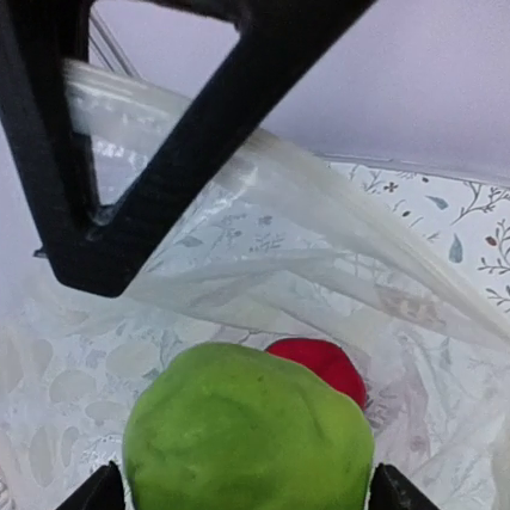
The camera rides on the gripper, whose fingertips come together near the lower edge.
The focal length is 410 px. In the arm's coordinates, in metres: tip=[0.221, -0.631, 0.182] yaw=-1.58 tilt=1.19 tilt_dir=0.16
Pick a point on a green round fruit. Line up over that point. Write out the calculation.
Green round fruit: at (250, 461)
Where the gripper would land: (247, 487)
Offset right in the picture ≈ 0.009 m
Offset up in the picture ≈ 0.001 m
Picture right, in the arm's axes = (cos(yaw), sin(yaw)) = (cos(-1.58), sin(-1.58)) = (-0.009, -1.000)
Picture up, in the arm's axes = (-sin(yaw), cos(yaw)) = (1.000, -0.009)
Move = offset right · picture right + offset up · picture up = 0.009 · (-0.009, -1.000) + 0.001 · (1.000, -0.009) = (0.001, -0.009) m
Target = tip + move = (0.221, -0.631) + (0.001, -0.009) = (0.222, -0.640) m
Length of the move = √(0.001² + (-0.009)²) = 0.009 m
Lined up before moving (within 0.02 m)? 0.009 < 0.02, so yes
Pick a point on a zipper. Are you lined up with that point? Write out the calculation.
Zipper: at (465, 297)
Where the gripper would land: (247, 487)
Offset right in the picture ≈ 0.104 m
Offset up in the picture ≈ 0.142 m
Picture right, in the arm's axes = (cos(yaw), sin(yaw)) = (cos(-1.58), sin(-1.58)) = (-0.009, -1.000)
Picture up, in the arm's axes = (-sin(yaw), cos(yaw)) = (1.000, -0.009)
Move = offset right · picture right + offset up · picture up = 0.104 · (-0.009, -1.000) + 0.142 · (1.000, -0.009) = (0.141, -0.105) m
Target = tip + move = (0.221, -0.631) + (0.141, -0.105) = (0.362, -0.736) m
Length of the move = √(0.141² + (-0.105)²) = 0.176 m
Lined up (within 0.02 m)? 0.176 ≥ 0.02, so no
